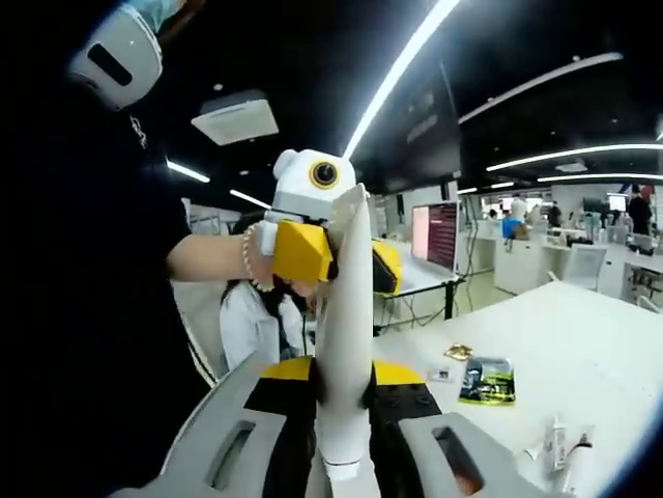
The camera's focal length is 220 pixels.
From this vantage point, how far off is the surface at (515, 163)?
Along the camera's viewing axis, the surface at (515, 163) is 3.91m out.
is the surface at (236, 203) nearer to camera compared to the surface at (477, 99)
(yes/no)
no
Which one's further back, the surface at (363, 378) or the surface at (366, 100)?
From the camera's viewpoint, the farther of the surface at (363, 378) and the surface at (366, 100) is the surface at (366, 100).
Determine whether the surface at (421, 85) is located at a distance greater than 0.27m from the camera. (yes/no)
yes
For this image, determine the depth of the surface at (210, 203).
Relative to the camera, the surface at (210, 203) sits at a depth of 4.96m.
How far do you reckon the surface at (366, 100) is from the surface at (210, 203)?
The surface at (210, 203) lies at a distance from the surface at (366, 100) of about 4.70m.
